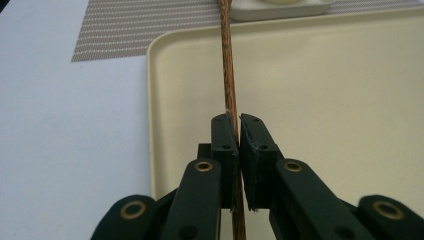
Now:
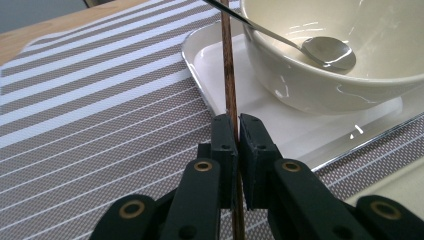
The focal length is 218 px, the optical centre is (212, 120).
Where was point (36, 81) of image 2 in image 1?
out of view
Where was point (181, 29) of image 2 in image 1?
out of view
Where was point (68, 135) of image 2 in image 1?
out of view
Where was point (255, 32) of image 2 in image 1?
out of view
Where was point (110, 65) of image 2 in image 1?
out of view
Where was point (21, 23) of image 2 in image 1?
out of view
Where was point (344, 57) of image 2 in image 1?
out of view
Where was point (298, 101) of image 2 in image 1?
out of view
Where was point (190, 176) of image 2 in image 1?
on the gripper
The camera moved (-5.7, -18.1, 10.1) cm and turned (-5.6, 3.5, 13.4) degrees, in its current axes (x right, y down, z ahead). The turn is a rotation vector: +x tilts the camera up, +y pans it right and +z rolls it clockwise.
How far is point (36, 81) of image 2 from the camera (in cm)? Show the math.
In image 1: out of view, so can't triangulate
Estimated depth: about 20.2 cm
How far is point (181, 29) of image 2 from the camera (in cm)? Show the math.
In image 1: out of view, so can't triangulate
Estimated depth: about 22.5 cm
